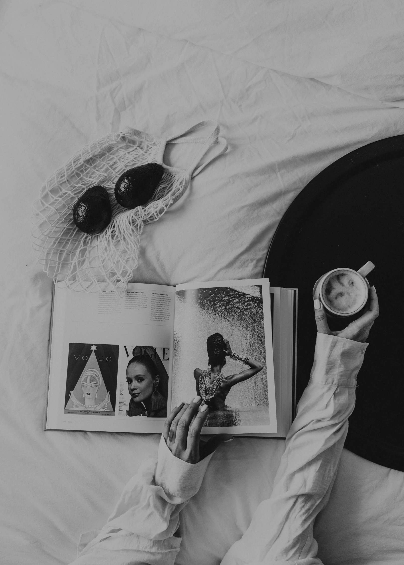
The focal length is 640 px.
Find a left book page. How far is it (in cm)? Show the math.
Pixel: (108, 359)
Opposite edges: (93, 430), (131, 283)
Size in pixels = sqrt((131 - 93)**2 + (430 - 283)**2) = 152 px
Physical size ~ 28.1 cm
Distance from the camera = focal length * physical size / size in pixels = 640 * 28.1 / 152 = 118.3 cm
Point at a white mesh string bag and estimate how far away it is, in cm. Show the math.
Pixel: (125, 224)
Opposite edges: (45, 272), (208, 121)
Size in pixels = sqrt((208 - 45)**2 + (272 - 121)**2) = 222 px
Physical size ~ 42.1 cm
Distance from the camera = focal length * physical size / size in pixels = 640 * 42.1 / 222 = 121.4 cm
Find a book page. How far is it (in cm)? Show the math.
Pixel: (224, 370)
Opposite edges: (214, 282), (240, 433)
Size in pixels = sqrt((240 - 214)**2 + (433 - 282)**2) = 153 px
Physical size ~ 28.0 cm
Distance from the camera = focal length * physical size / size in pixels = 640 * 28.0 / 153 = 117.1 cm
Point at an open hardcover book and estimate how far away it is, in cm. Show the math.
Pixel: (174, 356)
Opposite edges: (50, 361), (295, 351)
Size in pixels = sqrt((295 - 50)**2 + (361 - 351)**2) = 245 px
Physical size ~ 45.0 cm
Distance from the camera = focal length * physical size / size in pixels = 640 * 45.0 / 245 = 117.6 cm
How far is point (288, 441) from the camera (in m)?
1.144
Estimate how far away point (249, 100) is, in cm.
125.5
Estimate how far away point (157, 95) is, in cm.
126.3
